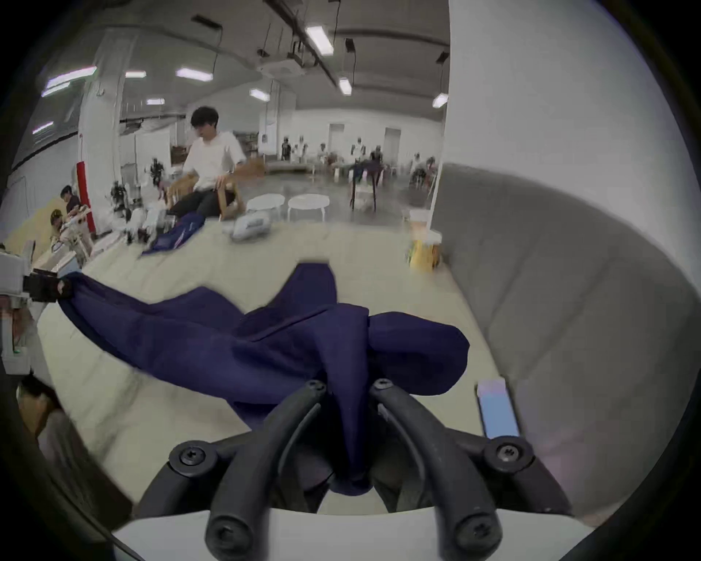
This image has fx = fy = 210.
From where the picture was taken, the point at 385,311 is about 19 inches away.
The point at 212,189 is at a depth of 47 inches.
From the lens, the point at 405,117 is about 205 inches away.
From the camera, the point at 374,211 is more distant than the point at 507,221 by 105 inches.
In the comparison between the point at 388,428 and the point at 187,199, the closer to the camera is the point at 388,428.
